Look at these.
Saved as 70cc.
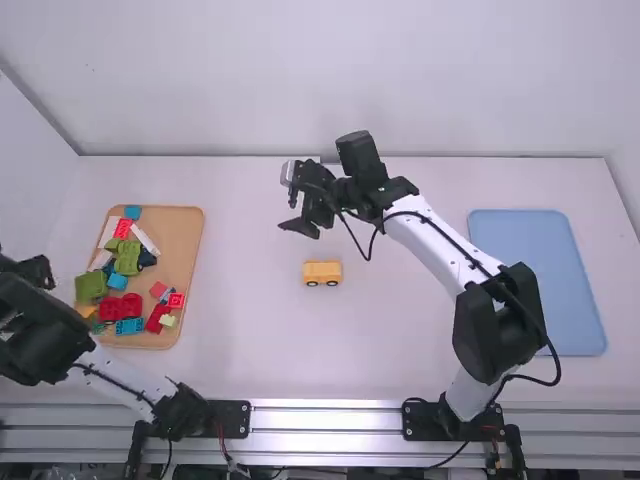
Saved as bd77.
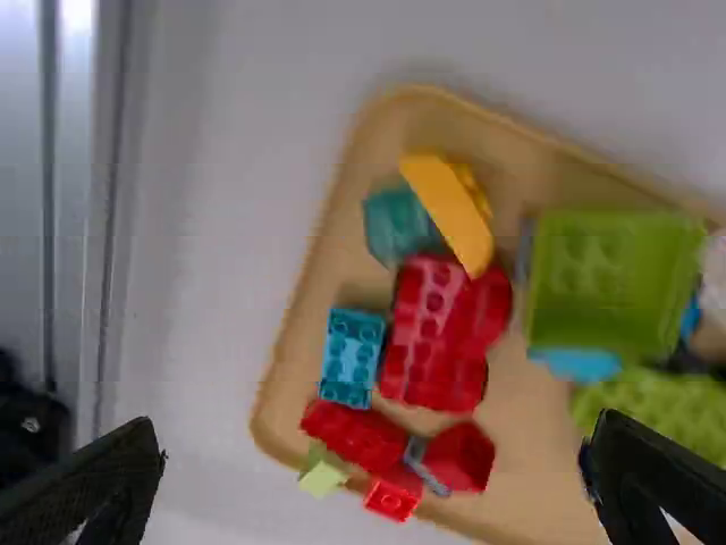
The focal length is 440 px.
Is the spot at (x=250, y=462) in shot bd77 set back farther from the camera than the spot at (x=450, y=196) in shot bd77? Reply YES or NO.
YES
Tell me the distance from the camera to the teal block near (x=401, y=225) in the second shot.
22 cm
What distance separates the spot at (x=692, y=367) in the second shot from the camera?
23 cm
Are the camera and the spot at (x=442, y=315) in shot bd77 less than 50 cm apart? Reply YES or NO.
YES
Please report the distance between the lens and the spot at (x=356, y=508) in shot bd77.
35 cm
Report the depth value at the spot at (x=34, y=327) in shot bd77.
28 cm
